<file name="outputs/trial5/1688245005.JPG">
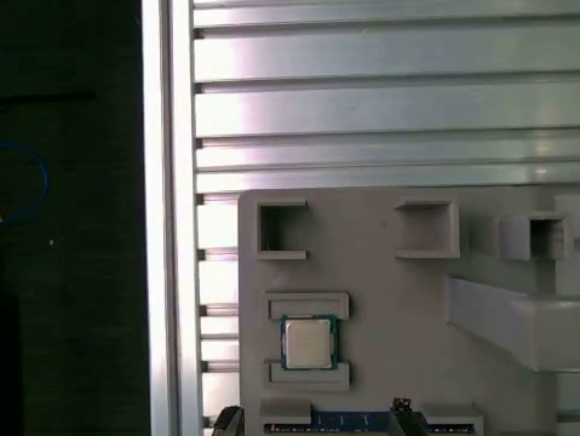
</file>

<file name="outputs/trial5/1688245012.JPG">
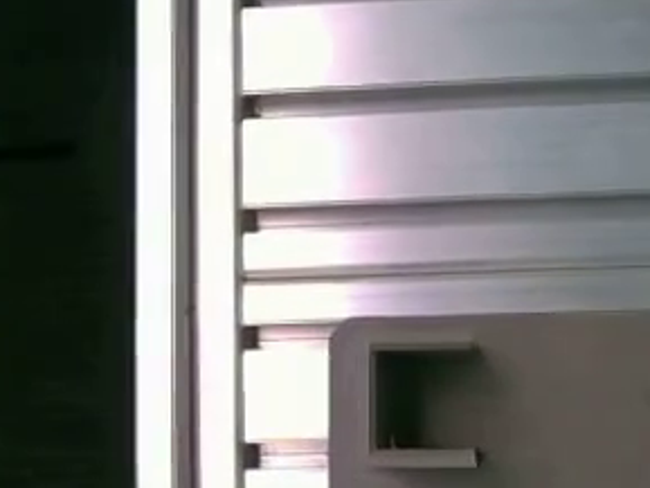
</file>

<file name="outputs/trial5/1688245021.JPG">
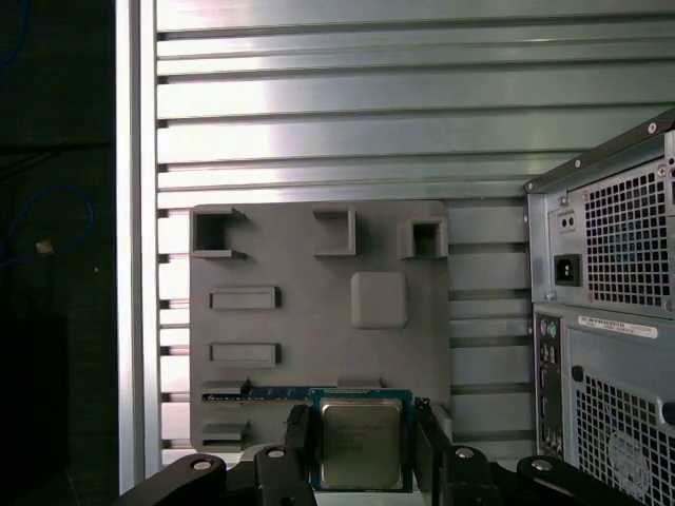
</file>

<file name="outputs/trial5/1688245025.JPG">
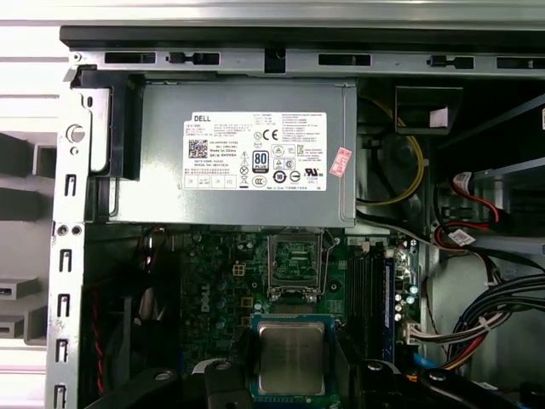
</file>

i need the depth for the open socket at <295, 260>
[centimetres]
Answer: Approx. 31.8 centimeters
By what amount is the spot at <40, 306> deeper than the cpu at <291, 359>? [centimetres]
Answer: Approx. 15.8 centimeters
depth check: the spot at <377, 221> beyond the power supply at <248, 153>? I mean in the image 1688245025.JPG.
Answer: Yes
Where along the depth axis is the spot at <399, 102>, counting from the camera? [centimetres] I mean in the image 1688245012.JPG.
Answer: Approx. 31.3 centimeters
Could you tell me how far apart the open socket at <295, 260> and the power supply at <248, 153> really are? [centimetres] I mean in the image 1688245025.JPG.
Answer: Approx. 16.1 centimeters
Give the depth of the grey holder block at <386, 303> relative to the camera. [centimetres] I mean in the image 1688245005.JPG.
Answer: Approx. 32.8 centimeters
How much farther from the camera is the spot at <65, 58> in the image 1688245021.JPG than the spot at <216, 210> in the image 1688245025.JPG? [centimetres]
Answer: 107.0 centimeters
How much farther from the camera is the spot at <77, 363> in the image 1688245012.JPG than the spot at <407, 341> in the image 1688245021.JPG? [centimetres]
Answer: 85.4 centimeters
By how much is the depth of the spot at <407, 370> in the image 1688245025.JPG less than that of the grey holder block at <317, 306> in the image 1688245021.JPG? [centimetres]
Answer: 6.4 centimeters
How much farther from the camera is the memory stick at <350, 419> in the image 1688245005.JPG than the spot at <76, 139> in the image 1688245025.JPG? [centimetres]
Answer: 14.5 centimeters
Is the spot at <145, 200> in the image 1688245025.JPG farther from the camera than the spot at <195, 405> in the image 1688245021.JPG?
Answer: No
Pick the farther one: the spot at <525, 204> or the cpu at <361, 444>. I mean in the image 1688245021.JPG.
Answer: The spot at <525, 204>
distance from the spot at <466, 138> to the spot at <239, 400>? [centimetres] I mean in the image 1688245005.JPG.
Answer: Approx. 24.6 centimeters
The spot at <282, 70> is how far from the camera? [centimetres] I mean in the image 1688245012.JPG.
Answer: Approx. 32.0 centimeters
